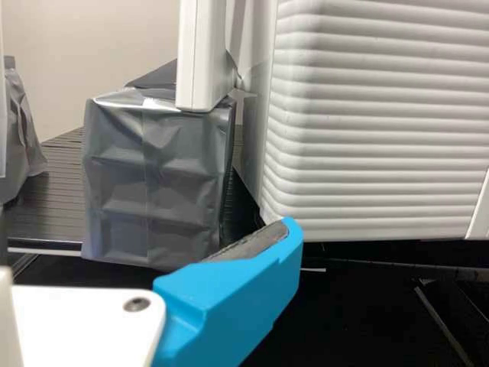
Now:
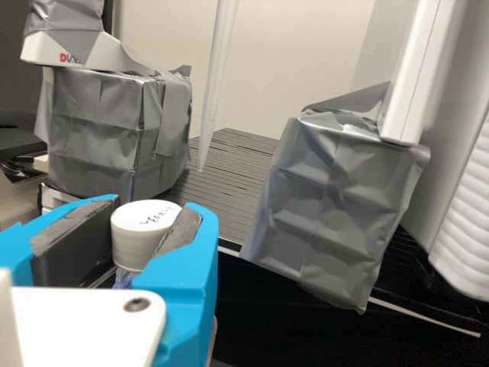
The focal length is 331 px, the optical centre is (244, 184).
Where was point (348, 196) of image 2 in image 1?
[168, 171]
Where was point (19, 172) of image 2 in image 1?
out of view
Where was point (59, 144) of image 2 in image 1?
out of view
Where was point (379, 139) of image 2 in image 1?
[178, 109]
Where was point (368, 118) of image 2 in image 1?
hidden
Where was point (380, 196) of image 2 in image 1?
[198, 165]
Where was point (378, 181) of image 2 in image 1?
[191, 151]
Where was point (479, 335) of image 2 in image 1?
[325, 270]
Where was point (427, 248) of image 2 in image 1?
[259, 205]
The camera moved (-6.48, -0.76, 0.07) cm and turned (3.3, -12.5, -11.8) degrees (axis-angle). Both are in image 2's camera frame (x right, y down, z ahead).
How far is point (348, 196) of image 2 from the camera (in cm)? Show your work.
In image 1: (168, 171)
Lens distortion: small
Without the rotation = (168, 171) rotated by (-3.3, 12.5, 11.8) degrees = (243, 183)
Disparity in x = 243 − 348 = -105 px
Pixels from centre = 243 − 244 = -1 px
Depth = (focal length × move right − pixels from centre × move ahead) ÷ disparity = (331 × (-6.48) − (-1) × 0.07) ÷ (-105) = (-2144.88 − (-0.07)) ÷ (-105) = -2144.81 ÷ (-105) = 20.4 cm
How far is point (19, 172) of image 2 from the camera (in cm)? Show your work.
In image 1: out of view, so can't triangulate
Depth by eye ≈ 34.9 cm
